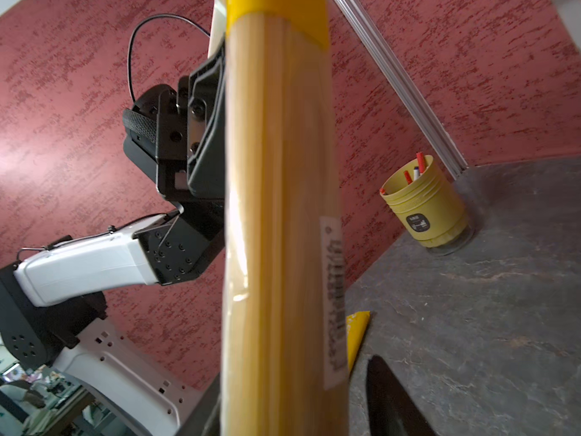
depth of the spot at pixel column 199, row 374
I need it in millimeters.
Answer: About 735 mm
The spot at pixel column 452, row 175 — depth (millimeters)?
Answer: About 777 mm
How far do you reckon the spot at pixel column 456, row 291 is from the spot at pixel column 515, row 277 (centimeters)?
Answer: About 8.5 cm
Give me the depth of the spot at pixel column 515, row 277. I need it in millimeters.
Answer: About 399 mm
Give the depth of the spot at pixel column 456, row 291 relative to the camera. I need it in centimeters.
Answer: About 45.8 cm
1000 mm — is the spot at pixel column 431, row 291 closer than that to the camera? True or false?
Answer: True
